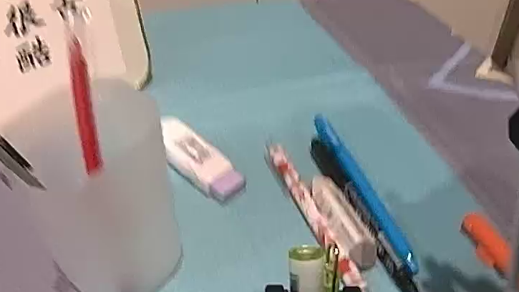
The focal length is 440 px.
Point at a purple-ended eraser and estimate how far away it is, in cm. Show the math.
Position in the image: (201, 159)
Edges: (182, 177), (210, 143)
Span in the image = √((210 − 182)² + (177 − 143)²) = 44 px
Actual span ≈ 2.9 cm
Distance = focal length × actual span ÷ span in the image = 440 × 2.9 ÷ 44 = 29.0 cm
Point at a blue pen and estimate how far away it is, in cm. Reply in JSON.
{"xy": [358, 180], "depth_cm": 27.7}
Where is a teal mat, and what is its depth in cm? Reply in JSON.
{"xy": [243, 66], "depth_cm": 37.4}
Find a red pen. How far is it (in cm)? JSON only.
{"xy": [83, 108], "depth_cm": 18.0}
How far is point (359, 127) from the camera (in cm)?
33.0
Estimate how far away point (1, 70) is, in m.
0.26
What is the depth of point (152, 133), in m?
0.17
